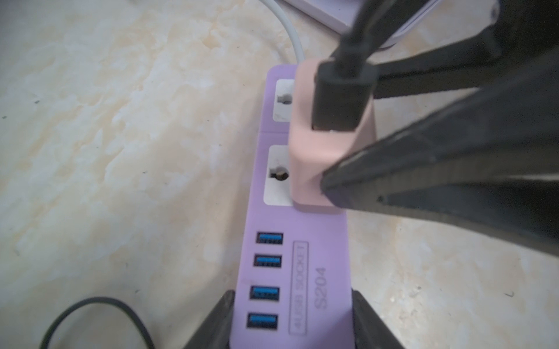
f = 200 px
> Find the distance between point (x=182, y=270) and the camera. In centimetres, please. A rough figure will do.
Somewhere near 10 cm.
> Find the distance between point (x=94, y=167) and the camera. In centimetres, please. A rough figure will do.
Somewhere near 13 cm.
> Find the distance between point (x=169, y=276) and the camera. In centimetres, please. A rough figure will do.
Somewhere near 10 cm.
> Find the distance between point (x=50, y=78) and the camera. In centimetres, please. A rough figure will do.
Somewhere near 15 cm.
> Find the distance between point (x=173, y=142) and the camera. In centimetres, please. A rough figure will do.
Somewhere near 14 cm.
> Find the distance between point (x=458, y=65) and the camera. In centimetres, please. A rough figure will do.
Somewhere near 7 cm.
